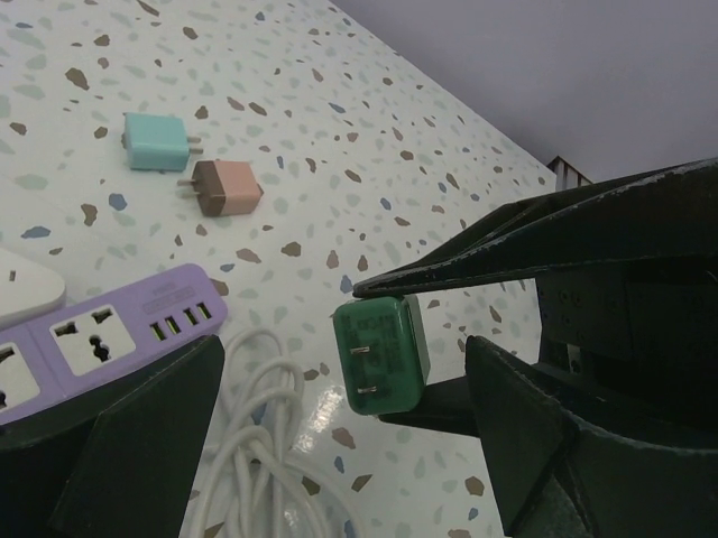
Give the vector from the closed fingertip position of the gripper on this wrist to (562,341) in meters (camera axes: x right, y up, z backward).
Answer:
(0.088, -0.004, -0.029)

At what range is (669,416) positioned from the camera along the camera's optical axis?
0.131 metres

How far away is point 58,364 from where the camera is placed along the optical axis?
0.768ft

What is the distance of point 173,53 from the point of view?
16.96 inches

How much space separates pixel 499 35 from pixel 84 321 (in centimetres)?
63.2

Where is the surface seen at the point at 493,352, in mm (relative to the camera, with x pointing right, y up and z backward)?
(35, -22, -122)

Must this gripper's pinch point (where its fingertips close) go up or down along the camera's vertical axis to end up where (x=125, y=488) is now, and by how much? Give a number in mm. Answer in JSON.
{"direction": "down", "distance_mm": 19}

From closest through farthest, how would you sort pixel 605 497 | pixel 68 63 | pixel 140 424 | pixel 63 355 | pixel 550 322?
pixel 605 497 → pixel 140 424 → pixel 550 322 → pixel 63 355 → pixel 68 63

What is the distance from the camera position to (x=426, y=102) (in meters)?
0.617

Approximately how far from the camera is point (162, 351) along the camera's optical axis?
26.3 cm

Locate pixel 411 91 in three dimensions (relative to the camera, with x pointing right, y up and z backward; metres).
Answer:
(0.063, 0.254, -0.611)

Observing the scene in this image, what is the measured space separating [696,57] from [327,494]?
2.252 feet

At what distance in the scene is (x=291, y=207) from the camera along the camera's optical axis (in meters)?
0.405

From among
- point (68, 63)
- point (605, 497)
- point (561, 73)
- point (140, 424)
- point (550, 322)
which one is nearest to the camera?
point (605, 497)

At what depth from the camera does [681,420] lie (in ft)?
0.422

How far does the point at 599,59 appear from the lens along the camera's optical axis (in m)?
0.603

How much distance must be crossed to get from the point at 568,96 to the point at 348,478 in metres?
0.617

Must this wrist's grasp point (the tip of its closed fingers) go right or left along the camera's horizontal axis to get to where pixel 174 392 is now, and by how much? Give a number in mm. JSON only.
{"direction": "left", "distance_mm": 40}

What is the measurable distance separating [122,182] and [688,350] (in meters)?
0.365

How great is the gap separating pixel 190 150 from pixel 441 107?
39.1 cm

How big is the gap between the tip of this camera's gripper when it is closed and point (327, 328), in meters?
0.214

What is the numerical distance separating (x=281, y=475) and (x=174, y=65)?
1.274 feet

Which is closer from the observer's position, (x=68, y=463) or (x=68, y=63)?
(x=68, y=463)

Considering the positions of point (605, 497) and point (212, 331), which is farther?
point (212, 331)

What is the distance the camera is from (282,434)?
0.274 metres

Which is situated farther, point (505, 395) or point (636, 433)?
point (505, 395)

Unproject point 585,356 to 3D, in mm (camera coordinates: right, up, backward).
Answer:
(87, -34, -172)
